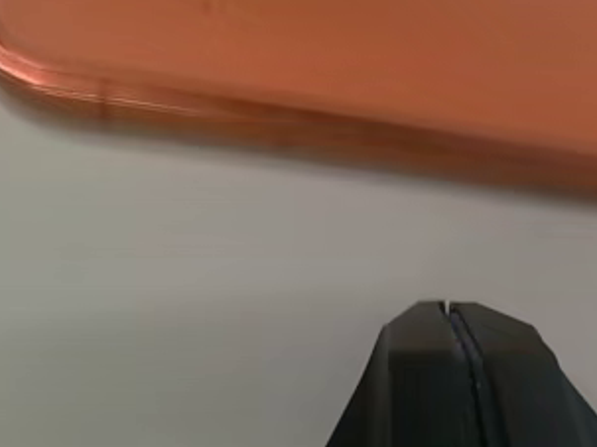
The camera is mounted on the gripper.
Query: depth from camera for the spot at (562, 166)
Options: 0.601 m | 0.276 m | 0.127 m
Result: 0.127 m
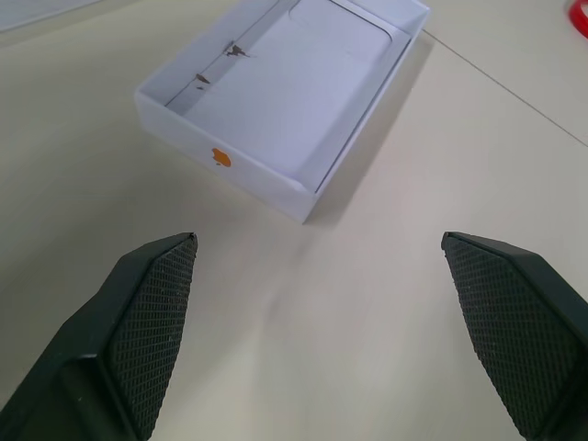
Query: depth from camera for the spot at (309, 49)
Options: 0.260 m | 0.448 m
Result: 0.260 m
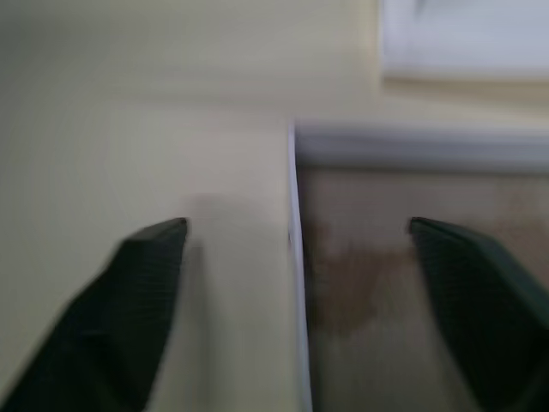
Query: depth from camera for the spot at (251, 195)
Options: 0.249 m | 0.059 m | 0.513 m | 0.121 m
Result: 0.121 m
